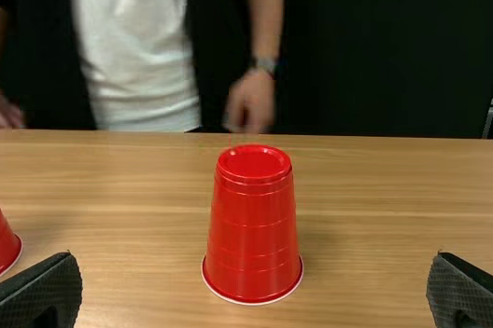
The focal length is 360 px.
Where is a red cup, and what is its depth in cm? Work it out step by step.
Pixel: (251, 263)
Endpoints: (252, 145), (252, 304)
Span in the image = 304 − 145 = 159 px
Actual span ≈ 13.5 cm
Depth = focal length × actual span / span in the image = 360 × 13.5 / 159 = 30.6 cm
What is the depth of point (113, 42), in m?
0.626
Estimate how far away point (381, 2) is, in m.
0.802
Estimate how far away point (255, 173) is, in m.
0.282
